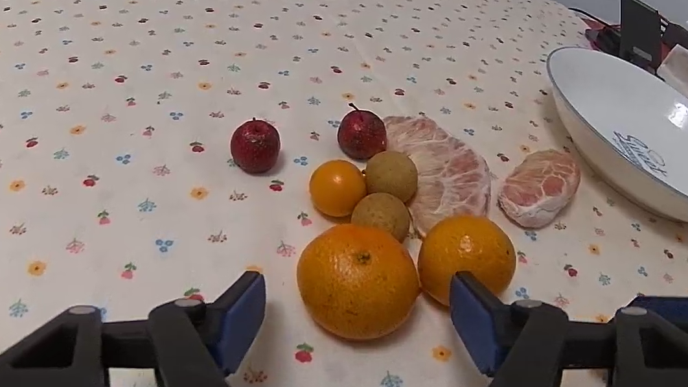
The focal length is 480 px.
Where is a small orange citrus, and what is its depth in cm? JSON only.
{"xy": [337, 188], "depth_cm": 20.5}
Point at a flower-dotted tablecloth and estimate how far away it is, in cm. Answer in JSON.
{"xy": [74, 123], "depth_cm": 22.0}
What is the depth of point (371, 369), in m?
0.161
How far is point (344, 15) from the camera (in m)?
0.398
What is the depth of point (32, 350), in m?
0.071
